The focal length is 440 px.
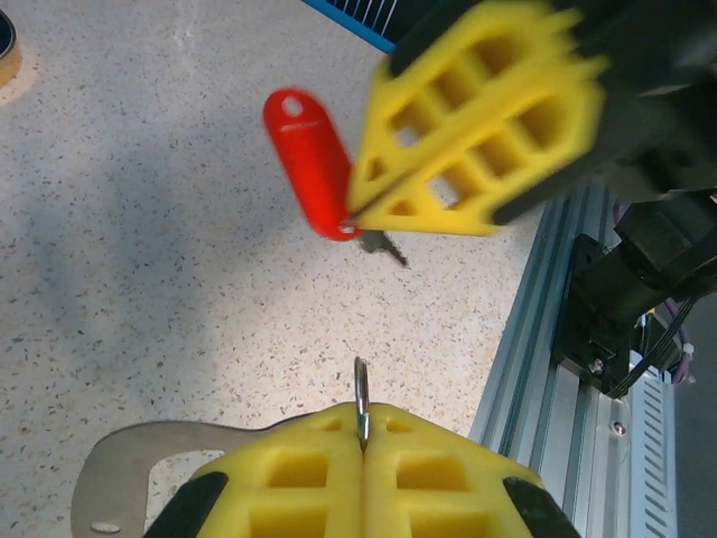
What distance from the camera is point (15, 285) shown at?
0.253m

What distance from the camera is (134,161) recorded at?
0.342 metres

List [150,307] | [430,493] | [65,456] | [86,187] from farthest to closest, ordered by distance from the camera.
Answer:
[86,187], [150,307], [65,456], [430,493]

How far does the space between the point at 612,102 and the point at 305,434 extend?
90 mm

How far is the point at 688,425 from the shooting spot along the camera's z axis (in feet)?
1.236

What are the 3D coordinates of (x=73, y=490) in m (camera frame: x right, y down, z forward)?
(-0.136, 0.106, 0.206)

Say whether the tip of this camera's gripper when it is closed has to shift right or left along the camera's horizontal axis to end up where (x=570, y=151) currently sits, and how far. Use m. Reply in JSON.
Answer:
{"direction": "right", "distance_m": 0.045}

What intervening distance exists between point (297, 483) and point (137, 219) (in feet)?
0.949

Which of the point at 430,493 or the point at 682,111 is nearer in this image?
the point at 430,493

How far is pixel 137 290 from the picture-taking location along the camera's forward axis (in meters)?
0.278

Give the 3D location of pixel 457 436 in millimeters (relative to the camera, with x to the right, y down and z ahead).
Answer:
(17, 29, 76)

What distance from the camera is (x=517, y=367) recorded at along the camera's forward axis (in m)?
0.352

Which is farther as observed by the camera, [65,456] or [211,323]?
[211,323]

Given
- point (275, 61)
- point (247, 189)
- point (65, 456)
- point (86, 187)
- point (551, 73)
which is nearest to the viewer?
point (551, 73)

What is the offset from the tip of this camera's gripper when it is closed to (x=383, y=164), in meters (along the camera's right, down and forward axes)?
(0.005, -0.060, 0.016)

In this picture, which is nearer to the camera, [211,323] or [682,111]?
[682,111]

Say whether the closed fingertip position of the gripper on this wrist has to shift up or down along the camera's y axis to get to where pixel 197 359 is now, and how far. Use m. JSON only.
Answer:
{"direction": "down", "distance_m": 0.021}

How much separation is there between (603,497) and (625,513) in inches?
0.71

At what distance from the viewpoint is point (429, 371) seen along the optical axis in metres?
0.318

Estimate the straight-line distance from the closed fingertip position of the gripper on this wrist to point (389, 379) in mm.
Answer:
215

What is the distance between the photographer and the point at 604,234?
21.00 inches

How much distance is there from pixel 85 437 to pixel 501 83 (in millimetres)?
247

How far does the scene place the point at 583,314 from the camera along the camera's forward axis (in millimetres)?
404

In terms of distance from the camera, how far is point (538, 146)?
0.099 metres

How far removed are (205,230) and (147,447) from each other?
158mm

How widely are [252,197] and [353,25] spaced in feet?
1.481

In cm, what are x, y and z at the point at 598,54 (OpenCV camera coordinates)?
(4.9, -4.3, 8.8)
